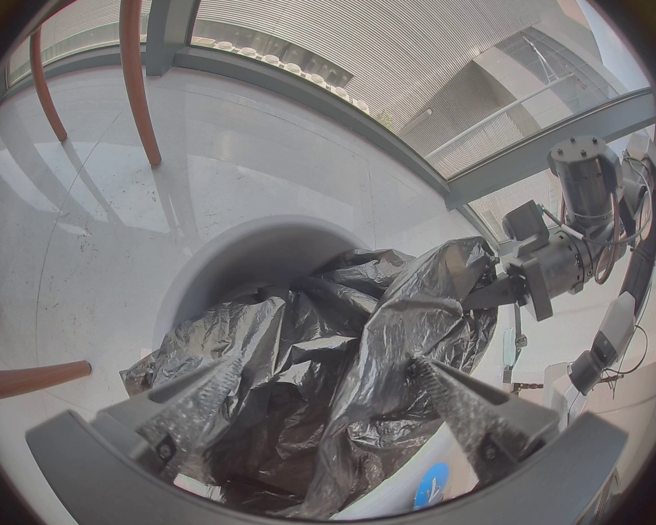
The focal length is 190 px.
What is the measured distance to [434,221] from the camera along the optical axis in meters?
0.817

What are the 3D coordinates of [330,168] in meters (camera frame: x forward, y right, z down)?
(0.523, 0.007, -0.277)

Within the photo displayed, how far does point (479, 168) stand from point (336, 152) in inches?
33.42

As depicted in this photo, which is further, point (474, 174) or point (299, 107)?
point (474, 174)

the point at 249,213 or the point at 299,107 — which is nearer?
the point at 249,213

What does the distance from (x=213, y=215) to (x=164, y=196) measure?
109mm

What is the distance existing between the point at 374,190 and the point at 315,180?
23.3 cm

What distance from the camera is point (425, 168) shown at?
80.7 cm

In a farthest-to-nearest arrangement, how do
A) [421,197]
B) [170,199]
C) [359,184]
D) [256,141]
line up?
[421,197] → [359,184] → [256,141] → [170,199]

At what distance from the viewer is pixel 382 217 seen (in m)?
0.599

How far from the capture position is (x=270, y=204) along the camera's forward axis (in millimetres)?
397

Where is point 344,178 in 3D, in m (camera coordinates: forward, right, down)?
(0.545, 0.050, -0.255)

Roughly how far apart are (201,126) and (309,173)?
0.997ft

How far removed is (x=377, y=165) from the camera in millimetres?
664

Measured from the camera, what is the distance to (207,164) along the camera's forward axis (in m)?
0.334

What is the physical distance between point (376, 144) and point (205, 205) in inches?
27.08

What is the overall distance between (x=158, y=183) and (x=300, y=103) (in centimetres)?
53.2

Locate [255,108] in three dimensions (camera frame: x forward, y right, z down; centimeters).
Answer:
(43.2, -20.8, -45.2)

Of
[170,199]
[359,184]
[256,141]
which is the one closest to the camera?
[170,199]

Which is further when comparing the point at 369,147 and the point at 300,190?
the point at 369,147

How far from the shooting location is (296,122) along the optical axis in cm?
50.2

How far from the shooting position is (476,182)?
0.810 m

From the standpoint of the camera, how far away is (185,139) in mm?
313
